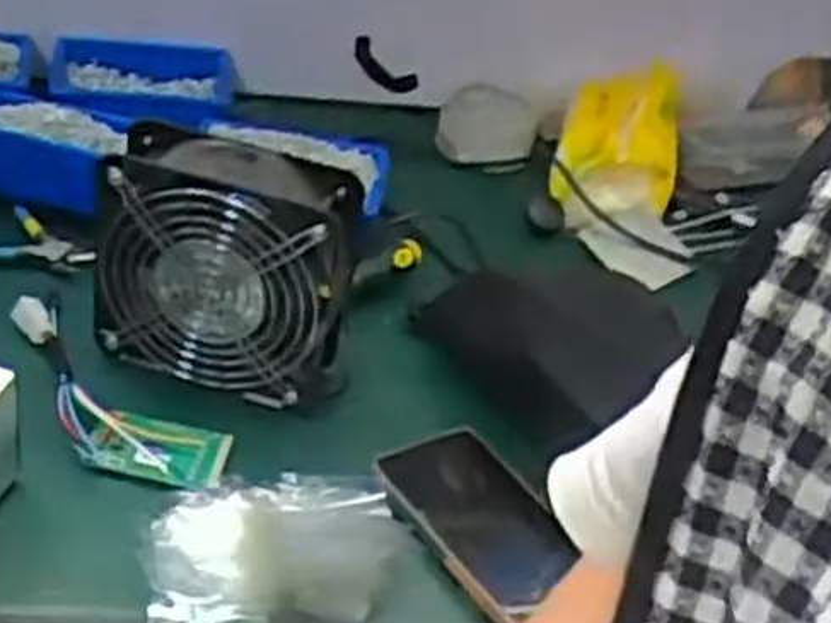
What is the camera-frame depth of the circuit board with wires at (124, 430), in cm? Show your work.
Opposite edges: (10, 316), (222, 474)
Real size parallel to the image plane ~ 16.1 cm
Size in pixels = sqrt((222 - 10)**2 + (474 - 316)**2) = 264 px
Focal length ~ 1170 px
Depth = focal length * real size / size in pixels = 1170 * 16.1 / 264 = 71.4 cm
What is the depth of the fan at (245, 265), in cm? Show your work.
Opposite edges: (96, 239), (349, 298)
Real size parallel to the image plane ~ 15.6 cm
Size in pixels = sqrt((349 - 96)**2 + (298 - 239)**2) = 260 px
Depth = focal length * real size / size in pixels = 1170 * 15.6 / 260 = 70.2 cm
